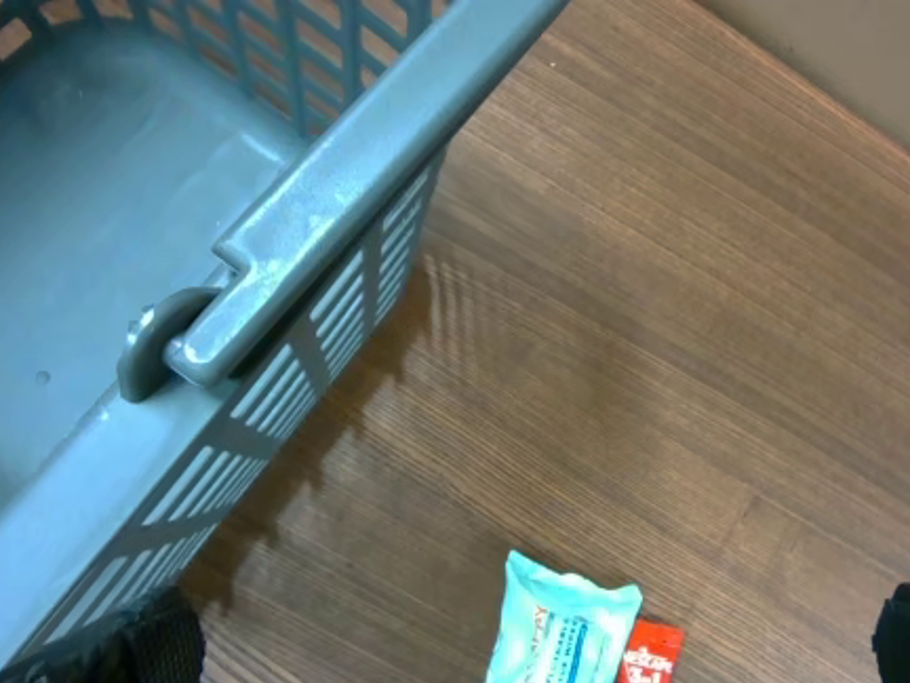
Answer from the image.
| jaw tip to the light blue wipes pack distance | 11.5 inches |
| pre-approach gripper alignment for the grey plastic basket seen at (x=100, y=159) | left: 9.4 inches / up: 0.7 inches |
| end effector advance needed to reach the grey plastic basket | 12.2 inches |
